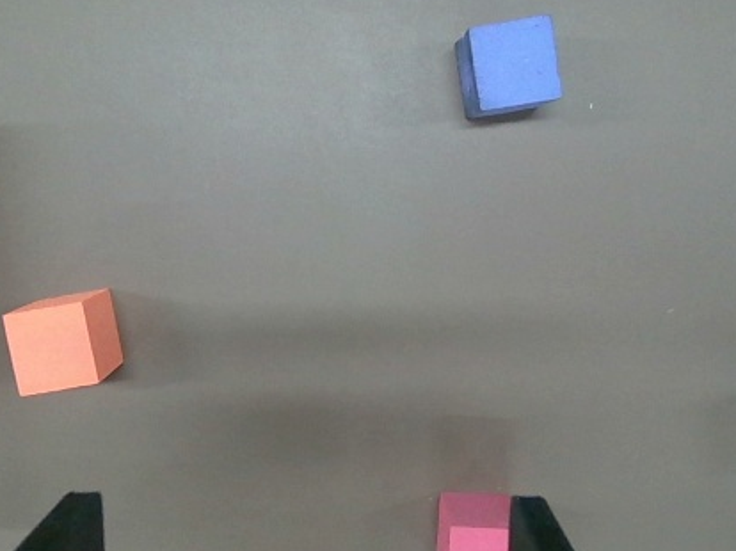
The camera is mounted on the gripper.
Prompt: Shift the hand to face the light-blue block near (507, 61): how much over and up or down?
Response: 11.8 cm to the right, 16.6 cm up

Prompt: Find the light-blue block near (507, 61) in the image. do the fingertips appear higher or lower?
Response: lower

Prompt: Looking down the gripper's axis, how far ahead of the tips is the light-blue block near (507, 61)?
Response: 33.2 cm

